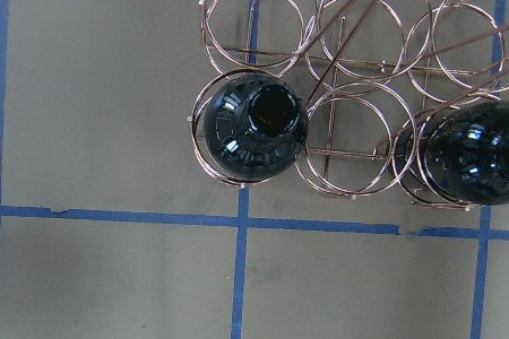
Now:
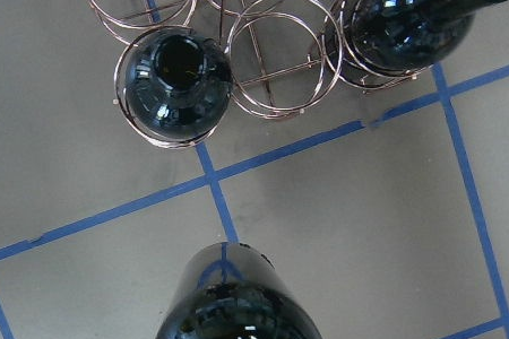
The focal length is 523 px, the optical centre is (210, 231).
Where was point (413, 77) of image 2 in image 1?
[466, 208]
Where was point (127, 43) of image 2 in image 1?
[220, 72]
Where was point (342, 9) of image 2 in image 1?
[425, 122]
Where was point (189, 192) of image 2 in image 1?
[216, 227]
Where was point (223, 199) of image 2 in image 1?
[245, 246]
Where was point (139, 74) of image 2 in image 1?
[225, 104]
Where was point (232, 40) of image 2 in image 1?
[316, 107]
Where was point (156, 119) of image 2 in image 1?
[223, 150]
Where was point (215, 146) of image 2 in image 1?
[257, 195]
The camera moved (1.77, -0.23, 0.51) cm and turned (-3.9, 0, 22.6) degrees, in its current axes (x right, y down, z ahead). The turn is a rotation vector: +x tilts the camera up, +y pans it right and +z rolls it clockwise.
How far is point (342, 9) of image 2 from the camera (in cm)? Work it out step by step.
In image 1: (425, 122)
Lens distortion: small
With the camera's turn undone = (425, 122) rotated by (3.9, 0, -22.6) degrees = (363, 9)
Disparity in x = 363 − 342 = 21 px
Pixels from centre = 363 − 210 = 153 px
Depth = (focal length × move right − pixels from centre × move ahead) ÷ disparity = (523 × 1.77 − 153 × 0.51) ÷ 21 = (925.71 − 78.03) ÷ 21 = 847.68 ÷ 21 = 40.4 cm
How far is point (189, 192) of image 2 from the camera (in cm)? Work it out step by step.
In image 1: (216, 227)
Lens distortion: small
With the camera's turn undone = (216, 227) rotated by (3.9, 0, -22.6) degrees = (207, 190)
Disparity in x = 207 − 189 = 18 px
Pixels from centre = 207 − 210 = -3 px
Depth = (focal length × move right − pixels from centre × move ahead) ÷ disparity = (523 × 1.77 − (-3) × 0.51) ÷ 18 = (925.71 − (-1.53)) ÷ 18 = 927.24 ÷ 18 = 51.5 cm
